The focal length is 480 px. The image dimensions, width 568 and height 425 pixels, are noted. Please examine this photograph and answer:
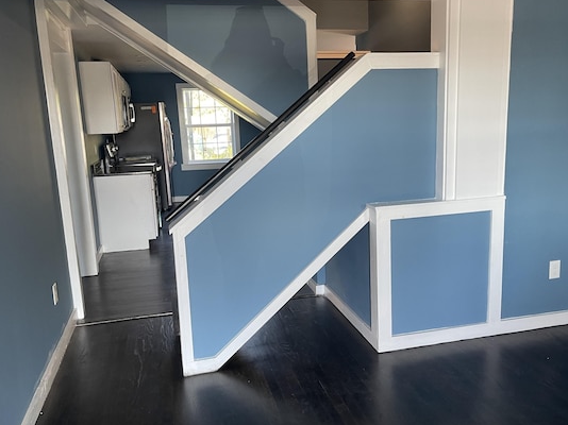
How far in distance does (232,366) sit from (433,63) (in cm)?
213

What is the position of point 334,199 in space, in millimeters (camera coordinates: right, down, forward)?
(297, -78, 2822)

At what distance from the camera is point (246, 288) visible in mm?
2764

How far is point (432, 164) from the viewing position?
2918mm

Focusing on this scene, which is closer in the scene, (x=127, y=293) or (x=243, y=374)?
(x=243, y=374)

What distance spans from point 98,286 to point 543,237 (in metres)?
3.62

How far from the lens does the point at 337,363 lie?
2.84 m

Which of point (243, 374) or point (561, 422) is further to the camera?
point (243, 374)

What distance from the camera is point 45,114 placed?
323cm

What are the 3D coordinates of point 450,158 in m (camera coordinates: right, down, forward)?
(0.99, -0.32, 2.85)

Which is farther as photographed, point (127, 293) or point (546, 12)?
point (127, 293)

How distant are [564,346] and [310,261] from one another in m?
1.64

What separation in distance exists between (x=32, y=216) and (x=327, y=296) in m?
2.18

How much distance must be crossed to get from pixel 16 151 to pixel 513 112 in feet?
9.17

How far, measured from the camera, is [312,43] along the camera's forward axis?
371 centimetres

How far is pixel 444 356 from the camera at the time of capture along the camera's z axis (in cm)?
286

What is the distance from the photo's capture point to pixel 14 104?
8.34 feet

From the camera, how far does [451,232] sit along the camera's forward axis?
2.94 metres

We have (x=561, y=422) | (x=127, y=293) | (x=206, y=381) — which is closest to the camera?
(x=561, y=422)

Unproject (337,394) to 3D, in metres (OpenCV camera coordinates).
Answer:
(0.28, 0.95, 2.51)

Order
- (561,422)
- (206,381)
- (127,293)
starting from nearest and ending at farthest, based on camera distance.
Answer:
(561,422) → (206,381) → (127,293)

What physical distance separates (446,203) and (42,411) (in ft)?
8.11

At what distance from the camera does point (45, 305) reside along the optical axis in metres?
2.83
